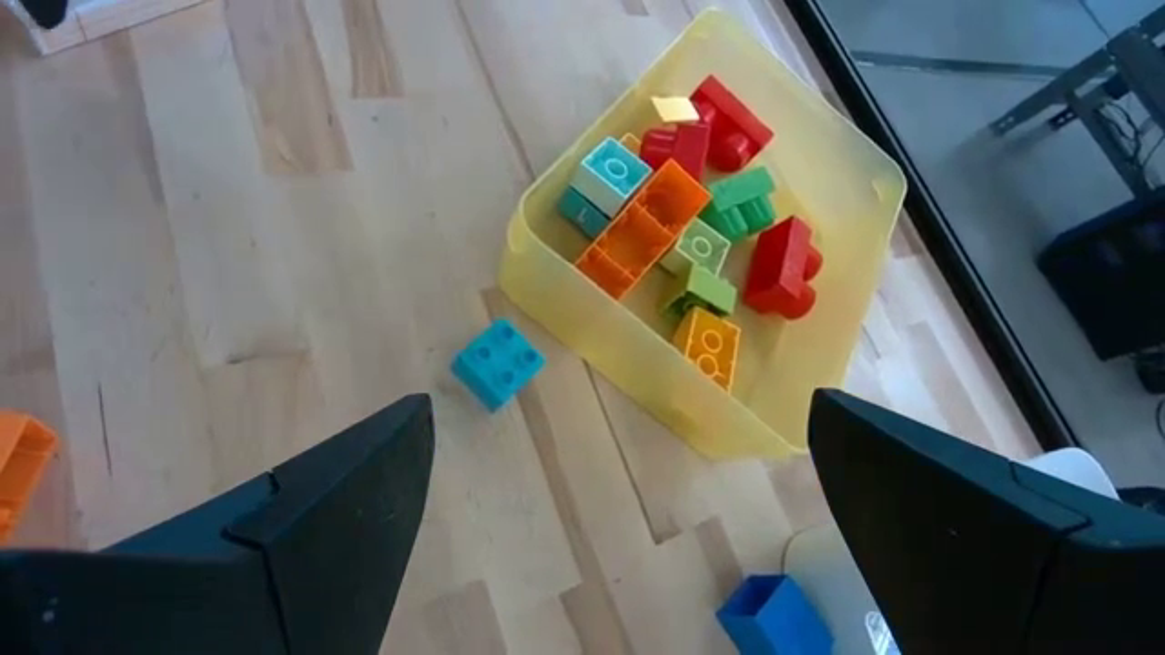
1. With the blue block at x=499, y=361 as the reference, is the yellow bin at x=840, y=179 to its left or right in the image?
right
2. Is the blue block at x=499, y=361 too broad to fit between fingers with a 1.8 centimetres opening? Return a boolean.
true
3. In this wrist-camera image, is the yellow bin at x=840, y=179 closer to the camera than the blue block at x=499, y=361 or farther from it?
farther
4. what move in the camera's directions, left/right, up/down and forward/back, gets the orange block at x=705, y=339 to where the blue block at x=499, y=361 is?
left 11.1 centimetres / down 0.9 centimetres / back 5.6 centimetres
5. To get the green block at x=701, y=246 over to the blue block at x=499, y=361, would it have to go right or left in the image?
left
